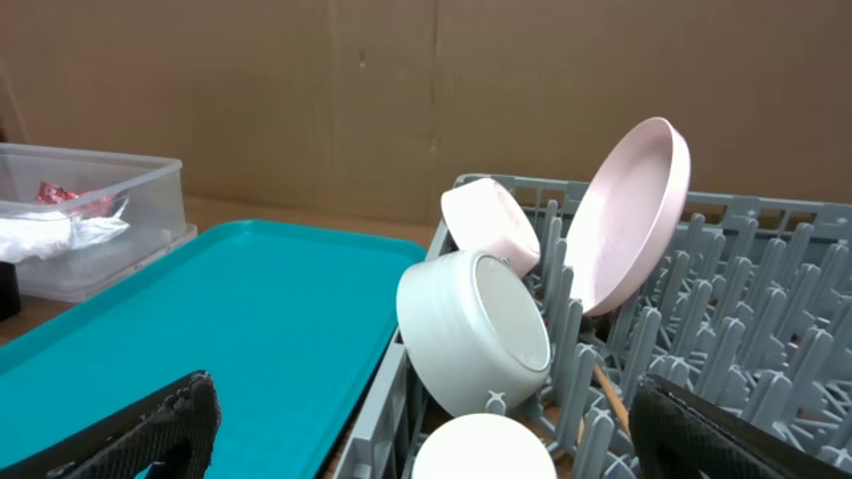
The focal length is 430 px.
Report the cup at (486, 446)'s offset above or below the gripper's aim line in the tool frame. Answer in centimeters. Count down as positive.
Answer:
7.8
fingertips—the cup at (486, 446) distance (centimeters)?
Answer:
9.7
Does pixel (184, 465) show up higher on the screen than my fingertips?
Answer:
no
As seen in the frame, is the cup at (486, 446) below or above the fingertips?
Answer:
below
